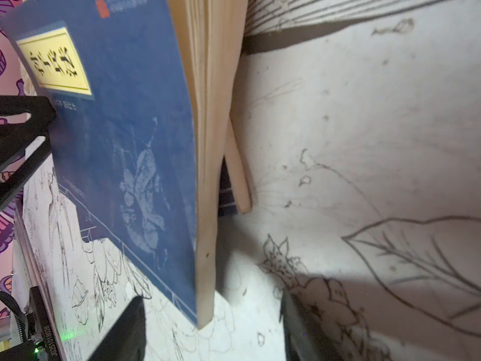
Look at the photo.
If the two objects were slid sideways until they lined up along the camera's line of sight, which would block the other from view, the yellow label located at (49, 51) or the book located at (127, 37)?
The book

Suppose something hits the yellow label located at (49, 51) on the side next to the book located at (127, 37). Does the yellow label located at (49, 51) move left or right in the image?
Left

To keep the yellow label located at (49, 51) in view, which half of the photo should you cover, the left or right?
Right

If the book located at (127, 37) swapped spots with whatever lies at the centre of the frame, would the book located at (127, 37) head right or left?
Right

